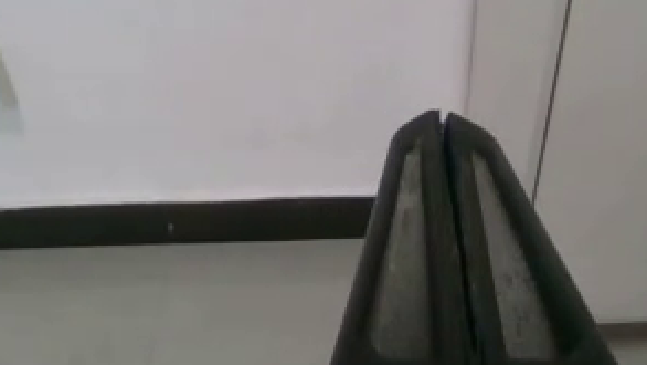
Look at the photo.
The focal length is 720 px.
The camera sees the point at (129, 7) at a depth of seventy-four centimetres.
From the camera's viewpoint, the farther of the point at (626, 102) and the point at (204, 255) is the point at (204, 255).
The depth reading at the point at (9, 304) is eighty-seven centimetres.
